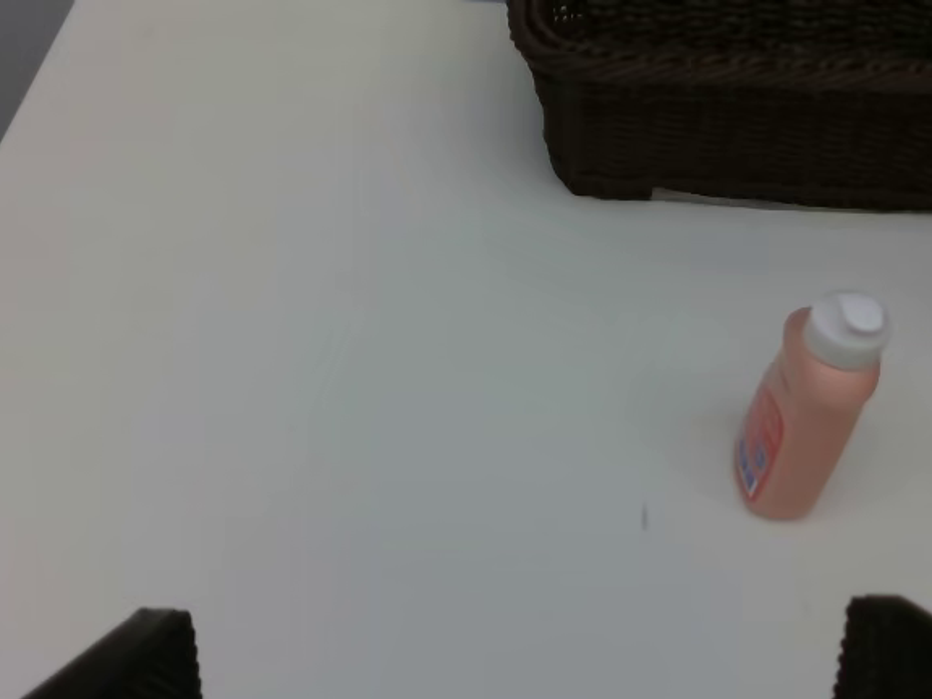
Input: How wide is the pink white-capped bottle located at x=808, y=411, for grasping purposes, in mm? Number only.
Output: 38
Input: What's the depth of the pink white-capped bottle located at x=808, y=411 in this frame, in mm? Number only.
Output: 350
